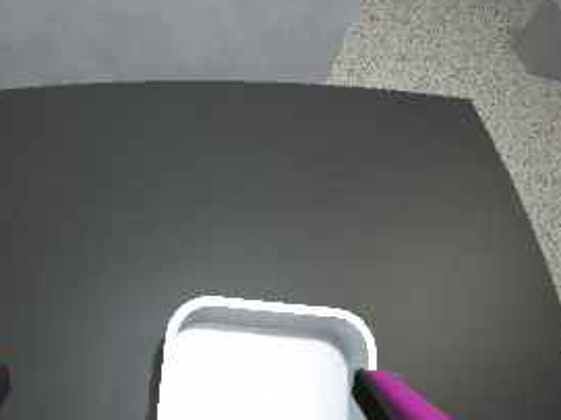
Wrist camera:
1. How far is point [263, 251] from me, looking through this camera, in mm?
approx. 284 millimeters
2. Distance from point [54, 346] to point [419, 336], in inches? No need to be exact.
approx. 8 inches
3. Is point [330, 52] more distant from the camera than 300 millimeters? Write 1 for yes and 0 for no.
1
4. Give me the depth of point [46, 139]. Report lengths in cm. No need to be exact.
approx. 29 centimeters
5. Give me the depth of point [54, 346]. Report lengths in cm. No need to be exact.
approx. 22 centimeters
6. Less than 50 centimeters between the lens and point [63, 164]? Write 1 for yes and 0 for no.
1
